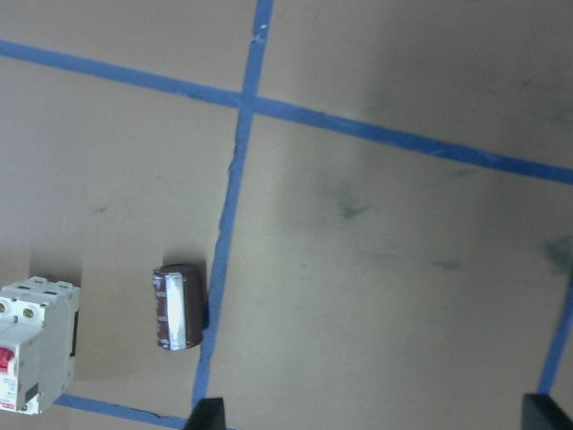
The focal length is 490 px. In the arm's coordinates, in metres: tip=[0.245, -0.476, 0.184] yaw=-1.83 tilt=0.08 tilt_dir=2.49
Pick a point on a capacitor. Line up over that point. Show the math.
Capacitor: at (177, 283)
Spot straight below the gripper: (357, 268)
Offset right in the image ≈ -0.120 m
Offset up in the image ≈ -0.004 m
Image right, in the arm's axes = (cos(yaw), sin(yaw)) = (cos(-1.83), sin(-1.83)) = (-0.256, -0.967)
Image up, in the arm's axes = (-sin(yaw), cos(yaw)) = (0.967, -0.256)
Move = offset right * image right + offset up * image up = -0.120 * (-0.256, -0.967) + (-0.004) * (0.967, -0.256) = (0.027, 0.117) m
Goal = tip + move = (0.245, -0.476) + (0.027, 0.117) = (0.272, -0.359) m
Length of the move = sqrt(0.027^2 + 0.117^2) = 0.120 m
Lined up before moving (within 0.02 m)? 0.120 >= 0.02, so no
